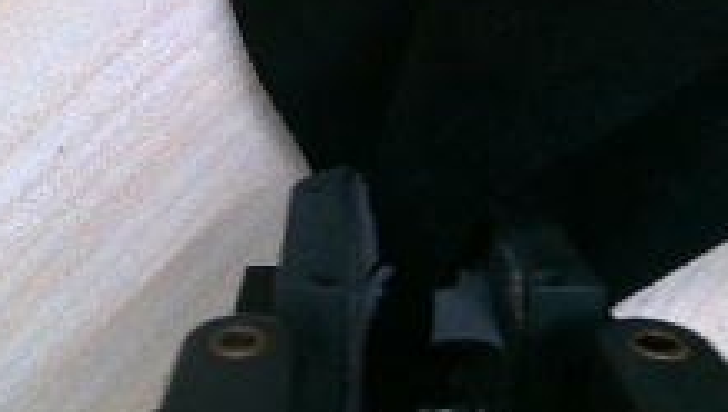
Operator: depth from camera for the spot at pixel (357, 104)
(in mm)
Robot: Seen from the camera, the spot at pixel (357, 104) lies at a depth of 101 millimeters.
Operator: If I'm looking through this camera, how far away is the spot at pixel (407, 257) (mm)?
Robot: The distance between the lens and the spot at pixel (407, 257) is 90 millimeters.
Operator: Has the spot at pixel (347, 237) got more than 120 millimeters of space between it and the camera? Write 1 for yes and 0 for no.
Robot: 0
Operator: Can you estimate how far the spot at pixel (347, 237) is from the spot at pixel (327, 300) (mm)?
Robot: Taking depth into account, the spot at pixel (327, 300) and the spot at pixel (347, 237) are 10 millimeters apart.
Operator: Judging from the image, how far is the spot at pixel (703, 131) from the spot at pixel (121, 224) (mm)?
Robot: The estimated distance from the spot at pixel (121, 224) to the spot at pixel (703, 131) is 88 millimeters.
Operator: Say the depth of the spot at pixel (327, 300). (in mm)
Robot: The estimated depth of the spot at pixel (327, 300) from the camera is 74 millimeters.
